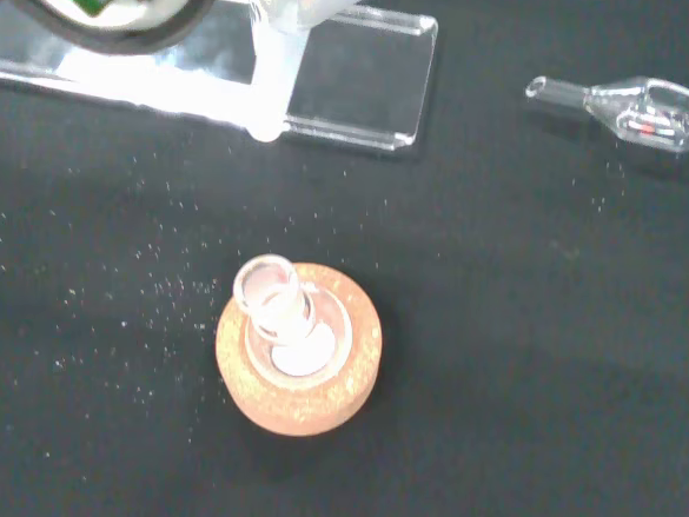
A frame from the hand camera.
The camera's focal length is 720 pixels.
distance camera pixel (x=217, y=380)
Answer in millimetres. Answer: Roughly 360 millimetres.
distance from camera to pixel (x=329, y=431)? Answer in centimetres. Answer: Approximately 34.9 centimetres.
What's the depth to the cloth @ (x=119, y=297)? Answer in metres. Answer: 0.380 metres.
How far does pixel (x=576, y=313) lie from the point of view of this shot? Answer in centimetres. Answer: Roughly 37.7 centimetres.
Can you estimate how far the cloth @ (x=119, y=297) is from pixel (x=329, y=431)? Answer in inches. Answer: 5.2 inches or so.
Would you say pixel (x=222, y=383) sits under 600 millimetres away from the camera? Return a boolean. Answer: true
